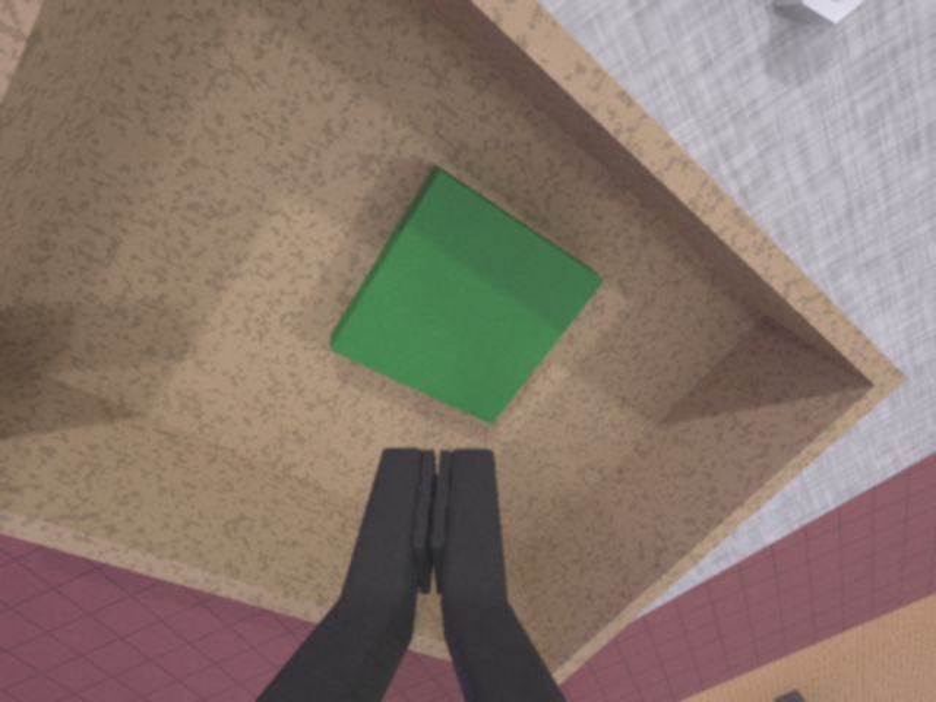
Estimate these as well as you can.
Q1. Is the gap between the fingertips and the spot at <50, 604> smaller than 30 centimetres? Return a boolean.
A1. true

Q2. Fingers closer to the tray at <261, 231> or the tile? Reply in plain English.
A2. The tile sits closer.

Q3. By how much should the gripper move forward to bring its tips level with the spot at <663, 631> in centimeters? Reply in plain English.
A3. About 5.8 centimetres, forward only.

